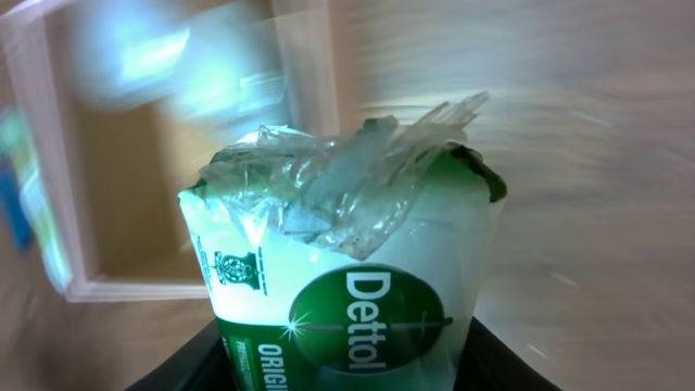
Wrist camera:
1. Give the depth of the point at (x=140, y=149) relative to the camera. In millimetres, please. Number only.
317
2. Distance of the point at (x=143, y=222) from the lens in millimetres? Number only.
318
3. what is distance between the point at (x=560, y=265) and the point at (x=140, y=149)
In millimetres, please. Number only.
354
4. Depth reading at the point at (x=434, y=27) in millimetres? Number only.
245
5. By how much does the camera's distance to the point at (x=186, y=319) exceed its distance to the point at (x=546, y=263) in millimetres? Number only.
98
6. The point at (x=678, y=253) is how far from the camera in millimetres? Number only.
223
